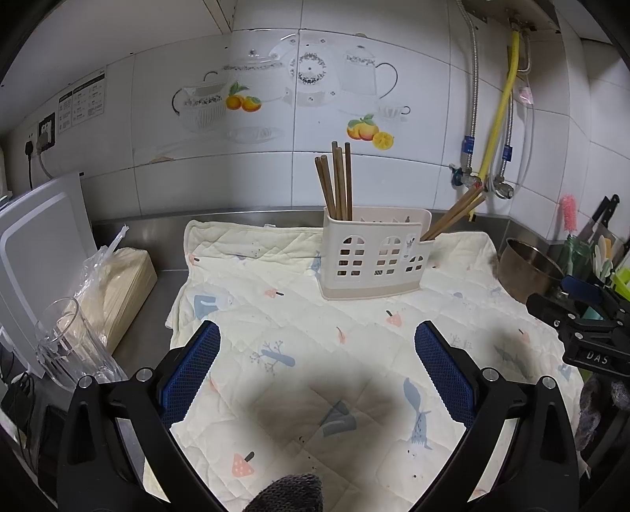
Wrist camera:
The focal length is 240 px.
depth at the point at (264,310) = 36.7 cm
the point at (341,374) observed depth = 27.6 cm
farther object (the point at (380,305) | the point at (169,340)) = the point at (380,305)
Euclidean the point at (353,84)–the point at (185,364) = 47.6 cm
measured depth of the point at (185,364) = 7.5 cm
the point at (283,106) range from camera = 37.2 cm
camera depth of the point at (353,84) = 36.8 cm
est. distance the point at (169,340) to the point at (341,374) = 25.7 cm
